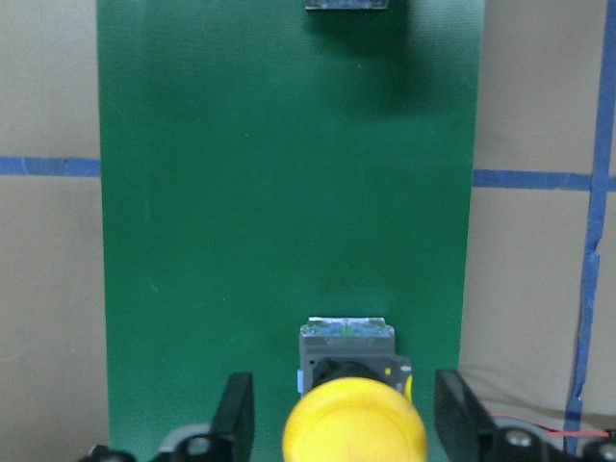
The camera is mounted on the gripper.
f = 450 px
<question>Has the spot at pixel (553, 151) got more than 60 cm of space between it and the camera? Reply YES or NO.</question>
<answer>NO</answer>
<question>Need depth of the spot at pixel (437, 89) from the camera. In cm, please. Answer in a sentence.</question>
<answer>The depth is 17.6 cm.</answer>
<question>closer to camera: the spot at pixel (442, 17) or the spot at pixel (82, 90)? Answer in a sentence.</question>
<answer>That's the spot at pixel (442, 17).</answer>
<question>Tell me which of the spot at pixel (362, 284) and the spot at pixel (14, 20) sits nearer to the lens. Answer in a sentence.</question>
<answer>The spot at pixel (362, 284) sits closer.</answer>
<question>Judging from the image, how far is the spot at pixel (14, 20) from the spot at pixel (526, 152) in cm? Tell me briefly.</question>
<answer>Estimated: 28.9 cm.</answer>
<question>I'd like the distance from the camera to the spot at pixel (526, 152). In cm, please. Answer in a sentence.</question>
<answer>Its depth is about 25.1 cm.</answer>
